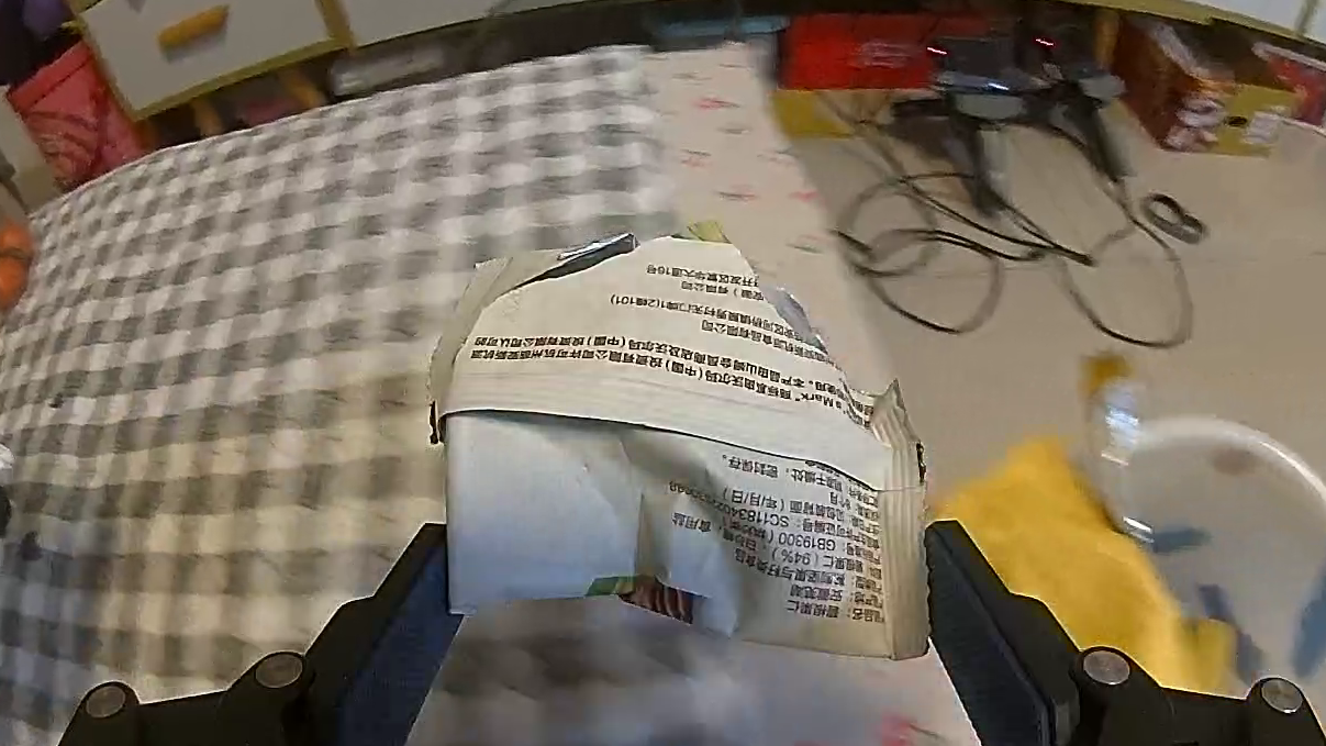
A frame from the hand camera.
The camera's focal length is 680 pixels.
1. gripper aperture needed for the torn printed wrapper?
My estimate is 3.4in.
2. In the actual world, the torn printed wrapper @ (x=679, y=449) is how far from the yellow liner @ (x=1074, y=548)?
Roughly 5.9in.
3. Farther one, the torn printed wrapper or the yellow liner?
The yellow liner lies farther out.
